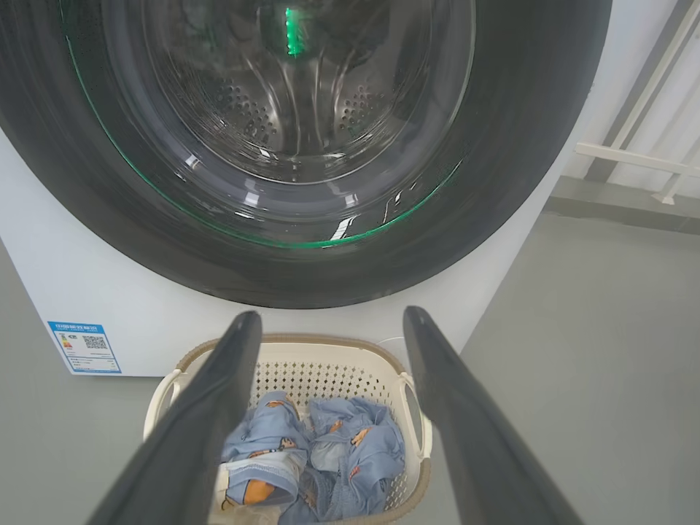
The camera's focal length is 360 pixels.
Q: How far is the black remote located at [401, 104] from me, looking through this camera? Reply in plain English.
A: I can't see the black remote here.
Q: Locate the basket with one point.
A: [300, 344]
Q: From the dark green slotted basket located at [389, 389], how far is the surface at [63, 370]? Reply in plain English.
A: No dark green slotted basket in view, so I can't say.
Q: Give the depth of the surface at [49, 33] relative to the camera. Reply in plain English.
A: The image puts the surface at [49, 33] at a depth of 9.7 inches.
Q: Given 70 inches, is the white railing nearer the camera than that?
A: Yes
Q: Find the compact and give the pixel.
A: I can't spot any compact.
